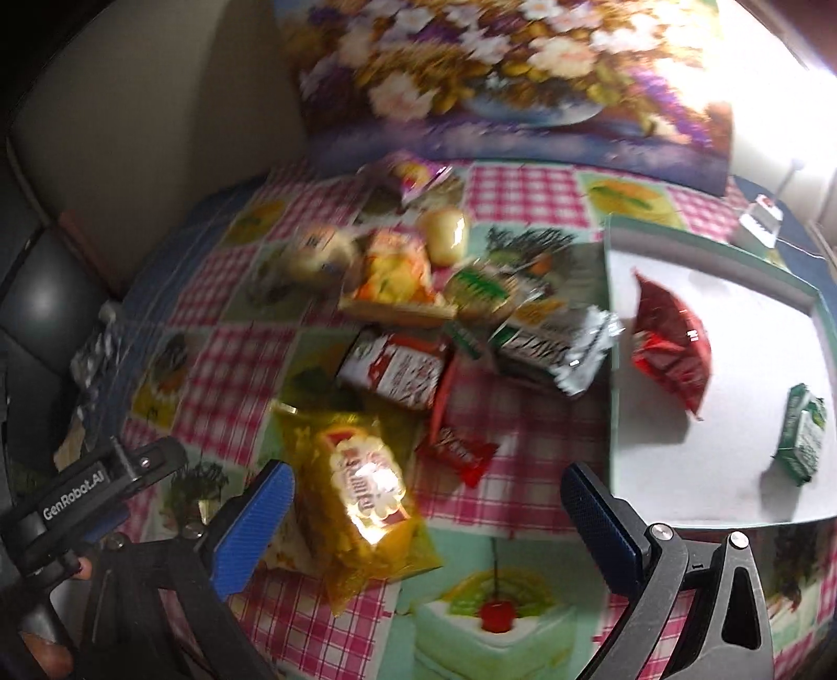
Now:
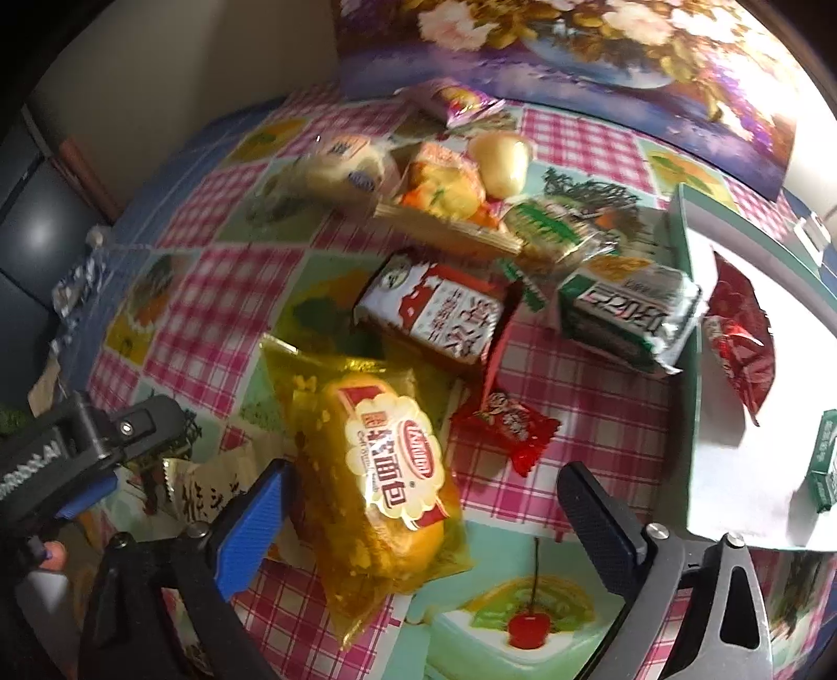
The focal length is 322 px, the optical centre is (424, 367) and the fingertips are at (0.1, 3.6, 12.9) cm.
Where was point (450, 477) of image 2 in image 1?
[412, 492]
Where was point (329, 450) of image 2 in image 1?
[320, 475]
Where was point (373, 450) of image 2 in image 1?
[349, 473]
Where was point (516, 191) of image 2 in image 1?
[459, 258]
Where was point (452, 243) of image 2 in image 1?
[402, 318]
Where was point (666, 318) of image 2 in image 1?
[569, 350]
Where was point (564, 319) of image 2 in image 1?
[499, 363]
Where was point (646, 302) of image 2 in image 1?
[556, 339]
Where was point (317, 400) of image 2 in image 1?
[311, 443]
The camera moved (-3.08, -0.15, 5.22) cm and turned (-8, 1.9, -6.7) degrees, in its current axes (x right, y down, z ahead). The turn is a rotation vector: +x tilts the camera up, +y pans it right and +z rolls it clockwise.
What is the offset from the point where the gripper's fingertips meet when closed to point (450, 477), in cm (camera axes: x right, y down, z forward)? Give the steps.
Same point in image 1: (412, 492)
Lens distortion: small
Corrected for the turn = (412, 492) rotated by (8, -1.9, 6.7) degrees = (391, 440)
Disparity in x = 391 - 450 = -59 px
Pixels from centre = 391 - 424 = -33 px
Depth = (focal length * move right - pixels from centre * move ahead) / disparity = (322 * (-3.08) - (-33) * 5.22) / (-59) = (-991.76 - (-172.26)) / (-59) = -819.5 / (-59) = 13.9 cm
Right of the camera ~ 1.2 cm
Down from the camera ~ 4.9 cm
Offset = (right, down, depth) - fingertips = (1.2, 4.9, 13.9) - (0.1, 3.6, 12.9) = (1.1, 1.3, 1.0) cm
Between the fingers? maybe
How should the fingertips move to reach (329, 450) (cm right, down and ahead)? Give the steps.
Same point in image 1: (320, 475)
Lens distortion: too large to triangulate
Depth ~ 11.1 cm
Right of the camera ~ -3.4 cm
Down from the camera ~ 3.0 cm
Offset = (right, down, depth) - fingertips = (-3.4, 3.0, 11.1) - (0.1, 3.6, 12.9) = (-3.5, -0.6, -1.8) cm
Between the fingers? maybe
